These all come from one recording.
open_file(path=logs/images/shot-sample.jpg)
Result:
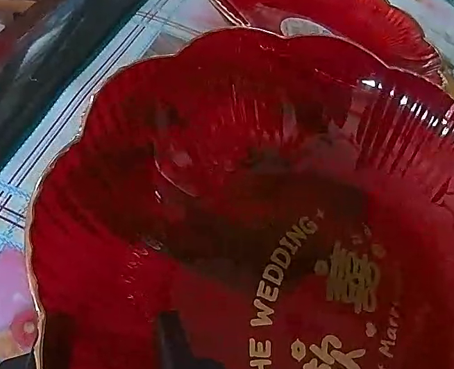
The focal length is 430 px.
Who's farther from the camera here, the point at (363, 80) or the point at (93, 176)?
the point at (363, 80)
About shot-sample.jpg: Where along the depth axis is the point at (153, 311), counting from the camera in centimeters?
11.9 centimeters
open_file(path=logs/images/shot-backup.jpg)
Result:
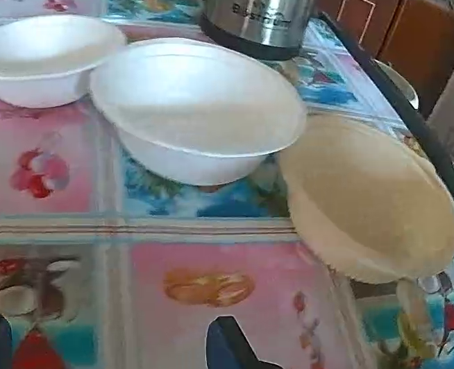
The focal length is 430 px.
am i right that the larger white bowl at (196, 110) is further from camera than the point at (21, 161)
yes
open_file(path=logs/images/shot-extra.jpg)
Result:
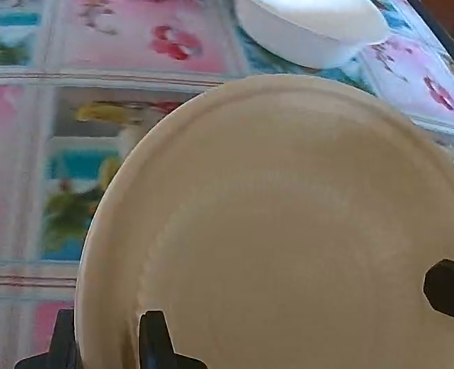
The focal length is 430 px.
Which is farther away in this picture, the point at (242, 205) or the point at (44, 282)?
the point at (44, 282)
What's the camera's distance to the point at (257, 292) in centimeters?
14.4 centimeters
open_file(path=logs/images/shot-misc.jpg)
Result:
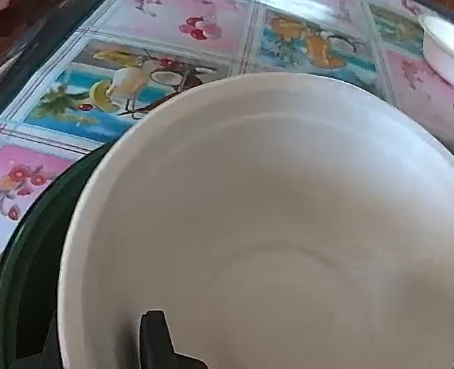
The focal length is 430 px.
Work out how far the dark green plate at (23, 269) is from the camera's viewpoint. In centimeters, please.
10.9 centimeters
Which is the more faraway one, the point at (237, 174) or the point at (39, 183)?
the point at (39, 183)
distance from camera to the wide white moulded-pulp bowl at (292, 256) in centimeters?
16.1 centimeters
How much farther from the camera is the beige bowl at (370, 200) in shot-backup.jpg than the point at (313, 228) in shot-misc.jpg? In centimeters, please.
16.3 centimeters
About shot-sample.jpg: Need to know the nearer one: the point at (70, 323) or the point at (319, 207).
the point at (70, 323)
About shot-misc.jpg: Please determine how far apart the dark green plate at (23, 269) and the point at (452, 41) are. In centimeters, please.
54.8 centimeters
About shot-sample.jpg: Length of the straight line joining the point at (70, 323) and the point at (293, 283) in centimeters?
7.8 centimeters
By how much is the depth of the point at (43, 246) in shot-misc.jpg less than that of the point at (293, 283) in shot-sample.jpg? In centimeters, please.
2.7 centimeters
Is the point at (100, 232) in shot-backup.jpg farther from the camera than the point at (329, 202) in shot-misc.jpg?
yes
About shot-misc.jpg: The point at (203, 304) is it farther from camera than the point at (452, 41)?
no
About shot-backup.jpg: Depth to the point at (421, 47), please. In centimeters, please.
136.1 centimeters
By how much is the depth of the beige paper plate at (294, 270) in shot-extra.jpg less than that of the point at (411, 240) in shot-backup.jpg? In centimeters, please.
15.6 centimeters
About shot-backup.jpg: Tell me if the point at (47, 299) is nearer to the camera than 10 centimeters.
no
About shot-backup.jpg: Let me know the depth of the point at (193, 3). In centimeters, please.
53.5 centimeters
